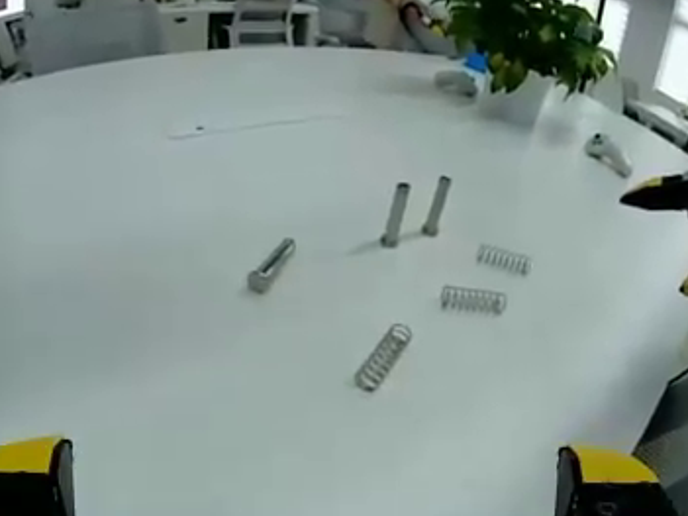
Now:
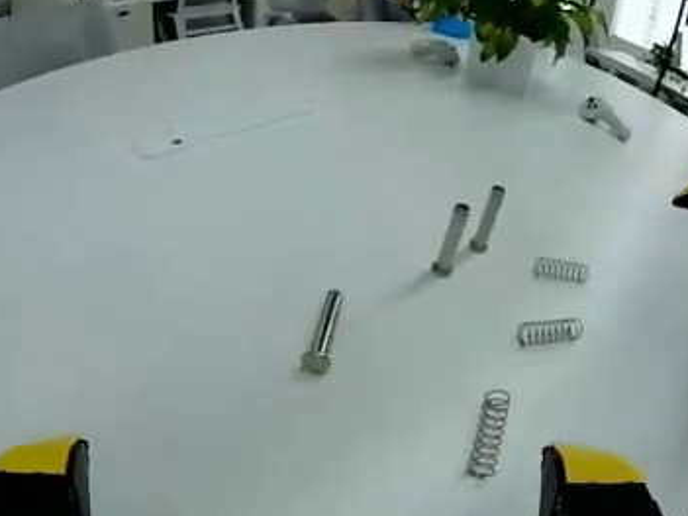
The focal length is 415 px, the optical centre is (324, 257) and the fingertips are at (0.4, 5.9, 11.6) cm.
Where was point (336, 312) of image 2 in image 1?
[286, 255]
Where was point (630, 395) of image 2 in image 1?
[542, 364]
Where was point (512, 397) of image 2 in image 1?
[413, 332]
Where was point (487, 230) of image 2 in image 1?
[436, 216]
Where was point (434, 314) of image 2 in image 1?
[370, 272]
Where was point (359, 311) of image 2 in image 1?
[307, 259]
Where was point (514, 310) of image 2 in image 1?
[443, 278]
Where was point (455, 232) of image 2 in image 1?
[399, 208]
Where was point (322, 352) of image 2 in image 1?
[266, 274]
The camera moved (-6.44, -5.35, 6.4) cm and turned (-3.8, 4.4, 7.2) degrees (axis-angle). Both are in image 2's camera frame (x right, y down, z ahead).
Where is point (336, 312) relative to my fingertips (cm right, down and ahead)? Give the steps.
Same point in image 1: (286, 255)
Lens distortion: small
With the camera's turn undone = (286, 255) rotated by (3.8, -4.4, -7.2) degrees = (252, 234)
Disparity in x = 252 - 336 = -84 px
Pixels from centre = 252 - 324 = -72 px
Depth = (focal length × move right - pixels from centre × move ahead) / disparity = (415 × (-6.44) - (-72) × 6.4) / (-84) = (-2672.6 - (-460.8)) / (-84) = -2211.8 / (-84) = 26.3 cm
Right of the camera = (x - centre x) × depth / focal length = (336 - 324) × 26.3 / 415 = 0.8 cm
Down from the camera = (y - centre y) × depth / focal length = (312 - 257) × 26.3 / 415 = 3.5 cm
Offset = (right, down, depth) - fingertips = (0.8, 3.5, 26.3) - (0.4, 5.9, 11.6) = (0.4, -2.4, 14.7) cm
Is that point where the fingertips would close? no
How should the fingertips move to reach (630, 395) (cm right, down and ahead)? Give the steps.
Same point in image 1: (542, 364)
Lens distortion: too large to triangulate
Depth by eye ≈ 22.2 cm
Right of the camera ≈ 21.6 cm
Down from the camera ≈ 9.7 cm
Offset = (right, down, depth) - fingertips = (21.6, 9.7, 22.2) - (0.4, 5.9, 11.6) = (21.2, 3.8, 10.6) cm
Is that point where the fingertips would close? no
